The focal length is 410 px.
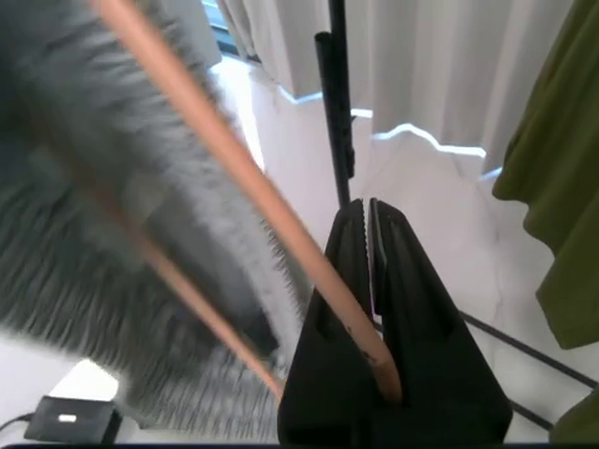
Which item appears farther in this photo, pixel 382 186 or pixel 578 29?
pixel 382 186

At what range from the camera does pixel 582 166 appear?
0.488 m

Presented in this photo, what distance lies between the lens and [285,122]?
5.360ft

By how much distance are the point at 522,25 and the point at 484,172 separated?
1.634 ft

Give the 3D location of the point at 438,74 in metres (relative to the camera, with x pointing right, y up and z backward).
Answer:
(0.438, 0.473, -1.229)

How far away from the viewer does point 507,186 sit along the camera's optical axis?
0.660 m

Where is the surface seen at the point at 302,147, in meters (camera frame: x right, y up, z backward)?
(0.014, 0.290, -1.531)

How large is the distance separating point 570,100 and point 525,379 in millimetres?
719

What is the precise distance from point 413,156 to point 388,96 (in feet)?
0.751

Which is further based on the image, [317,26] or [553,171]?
[317,26]

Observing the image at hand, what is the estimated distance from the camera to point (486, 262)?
44.90 inches

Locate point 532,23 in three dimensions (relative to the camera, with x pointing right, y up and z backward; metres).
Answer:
(0.569, 0.494, -0.930)

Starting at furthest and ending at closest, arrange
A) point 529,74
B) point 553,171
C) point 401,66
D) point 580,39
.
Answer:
1. point 401,66
2. point 529,74
3. point 553,171
4. point 580,39

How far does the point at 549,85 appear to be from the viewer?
1.739 feet

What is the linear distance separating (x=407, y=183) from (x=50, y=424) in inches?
47.34

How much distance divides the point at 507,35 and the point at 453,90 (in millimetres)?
242

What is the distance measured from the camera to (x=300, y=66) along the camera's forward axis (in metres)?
1.571

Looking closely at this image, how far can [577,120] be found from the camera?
0.509m

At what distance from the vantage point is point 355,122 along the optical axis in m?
1.571

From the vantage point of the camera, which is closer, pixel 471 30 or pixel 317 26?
pixel 471 30

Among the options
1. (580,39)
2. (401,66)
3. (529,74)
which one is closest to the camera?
(580,39)

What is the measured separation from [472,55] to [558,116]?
0.672m

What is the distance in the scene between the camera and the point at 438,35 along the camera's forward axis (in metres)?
1.137
